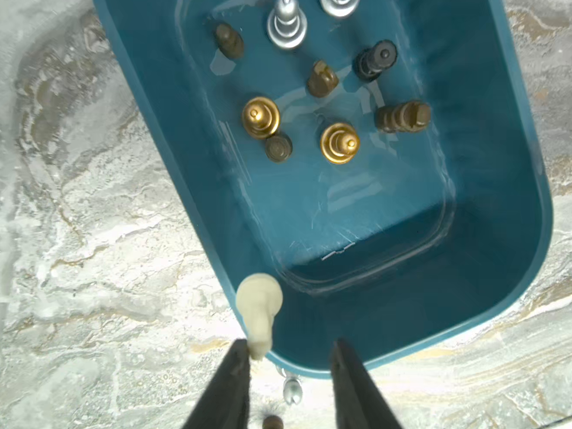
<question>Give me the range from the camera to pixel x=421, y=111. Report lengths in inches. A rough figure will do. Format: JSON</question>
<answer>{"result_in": 5}</answer>
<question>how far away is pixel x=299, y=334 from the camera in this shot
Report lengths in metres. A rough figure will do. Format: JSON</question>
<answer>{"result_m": 0.18}</answer>
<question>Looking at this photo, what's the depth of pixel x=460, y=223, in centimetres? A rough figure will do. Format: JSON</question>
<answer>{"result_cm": 19}</answer>
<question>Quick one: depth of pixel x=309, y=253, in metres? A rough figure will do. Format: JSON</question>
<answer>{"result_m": 0.21}</answer>
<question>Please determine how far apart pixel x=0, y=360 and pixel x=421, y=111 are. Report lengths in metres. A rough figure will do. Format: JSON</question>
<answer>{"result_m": 0.33}</answer>
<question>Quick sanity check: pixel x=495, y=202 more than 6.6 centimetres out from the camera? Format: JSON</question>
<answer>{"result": true}</answer>
